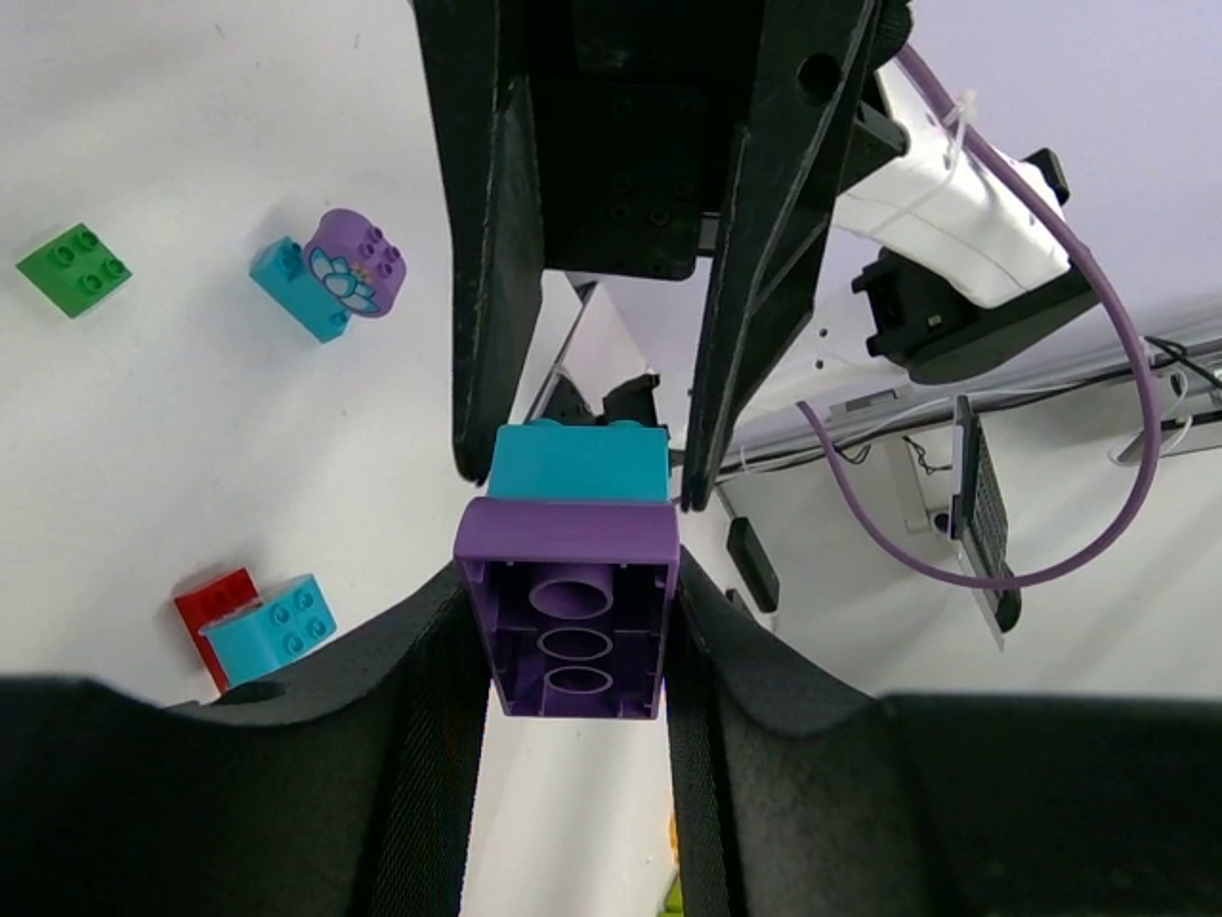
what depth is the green brick located at (73,268) at
Answer in meters. Format: JSON
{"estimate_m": 0.355}
what depth is the red lego at
Answer in meters. Format: JSON
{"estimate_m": 0.385}
what depth is the purple brick located at (569,581) at
Answer in meters. Format: JSON
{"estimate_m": 0.124}
I'm about to grab the green brick located at (73,268). How wide is it? Answer in meters. Format: JSON
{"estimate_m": 0.036}
